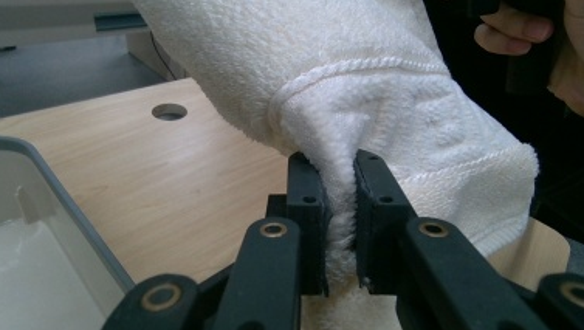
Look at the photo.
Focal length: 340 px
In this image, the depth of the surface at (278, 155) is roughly four hundred fifty-eight millimetres.
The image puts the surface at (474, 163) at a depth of one hundred twenty-nine millimetres.
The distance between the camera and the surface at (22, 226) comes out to three hundred five millimetres.
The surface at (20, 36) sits one thousand one hundred seventy-two millimetres from the camera.
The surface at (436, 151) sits one hundred twenty-eight millimetres from the camera.
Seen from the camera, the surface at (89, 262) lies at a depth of two hundred thirty-seven millimetres.
